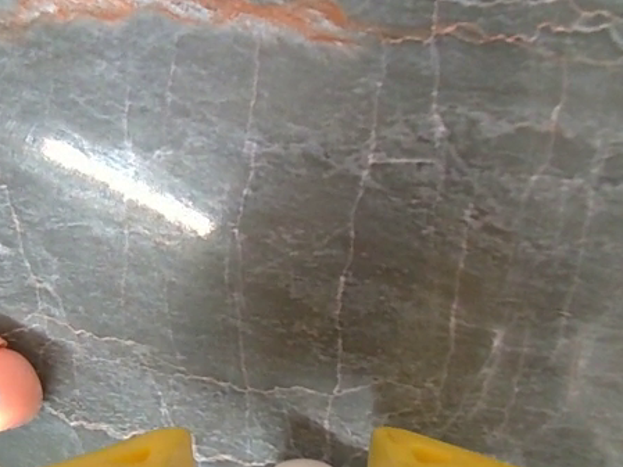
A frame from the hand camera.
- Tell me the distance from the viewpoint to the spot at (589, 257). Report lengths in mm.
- 83 millimeters
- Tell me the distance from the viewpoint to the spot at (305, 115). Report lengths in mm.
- 83 millimeters
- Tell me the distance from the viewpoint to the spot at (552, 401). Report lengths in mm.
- 92 millimeters
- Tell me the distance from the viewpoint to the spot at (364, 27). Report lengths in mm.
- 77 millimeters
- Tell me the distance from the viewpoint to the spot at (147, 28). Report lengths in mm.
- 83 millimeters
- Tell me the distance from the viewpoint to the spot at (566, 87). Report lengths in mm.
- 76 millimeters
